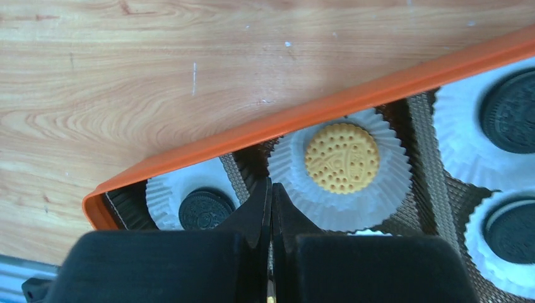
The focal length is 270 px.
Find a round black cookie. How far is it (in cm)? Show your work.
Location: (508, 104)
Edges: (507, 77), (507, 151)
Size in pixels = 151 − 77 = 74 px
Real size ≈ 4.1 cm
Depth = focal length × real size / size in pixels = 270 × 4.1 / 74 = 15.0 cm
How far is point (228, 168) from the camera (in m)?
0.18
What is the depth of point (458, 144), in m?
0.17
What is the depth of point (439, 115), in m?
0.16
